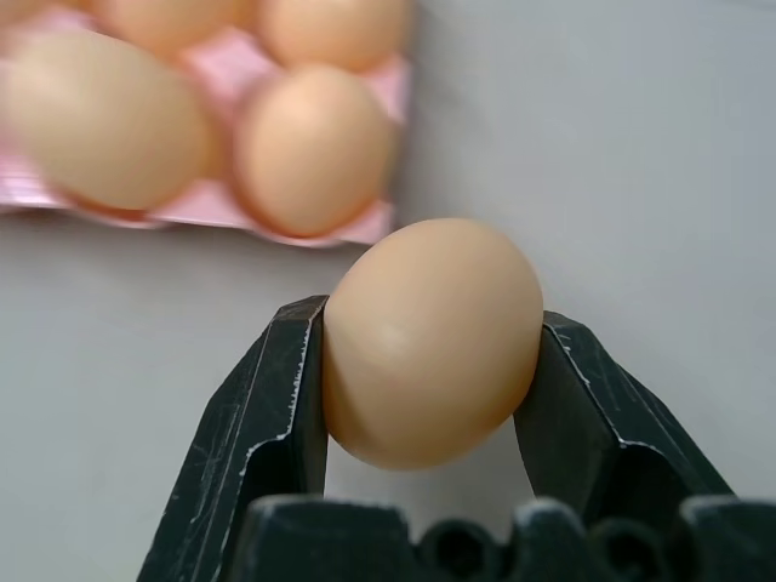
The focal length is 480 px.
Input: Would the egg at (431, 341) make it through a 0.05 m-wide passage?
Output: Yes
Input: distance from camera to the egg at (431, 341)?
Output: Roughly 72 mm
